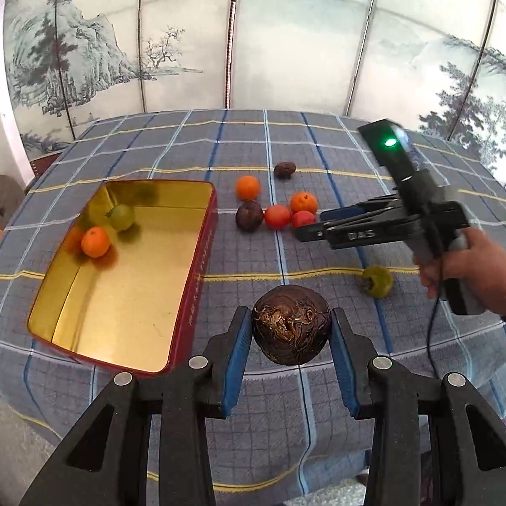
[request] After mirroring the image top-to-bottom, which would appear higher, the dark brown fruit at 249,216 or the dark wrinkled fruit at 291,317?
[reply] the dark wrinkled fruit
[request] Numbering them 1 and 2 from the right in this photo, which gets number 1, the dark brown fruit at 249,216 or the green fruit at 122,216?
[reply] the dark brown fruit
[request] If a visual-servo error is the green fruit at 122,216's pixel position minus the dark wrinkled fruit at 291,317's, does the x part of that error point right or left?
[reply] left
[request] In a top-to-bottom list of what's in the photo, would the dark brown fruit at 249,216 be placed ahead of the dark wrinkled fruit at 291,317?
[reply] yes
